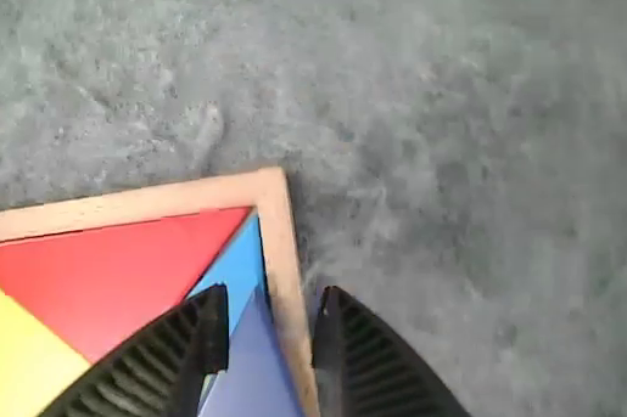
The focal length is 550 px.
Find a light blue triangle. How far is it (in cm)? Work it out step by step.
Location: (238, 266)
Edge pixels: (219, 256), (265, 292)
Size in pixels = sqrt((265 - 219)^2 + (292 - 256)^2) = 58 px
True size: about 1.8 cm
Depth = focal length * true size / size in pixels = 550 * 1.8 / 58 = 17.1 cm
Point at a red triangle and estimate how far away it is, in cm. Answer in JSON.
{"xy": [100, 283], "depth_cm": 17.5}
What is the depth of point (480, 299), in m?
0.168
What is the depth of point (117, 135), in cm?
18.2
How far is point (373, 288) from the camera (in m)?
0.173
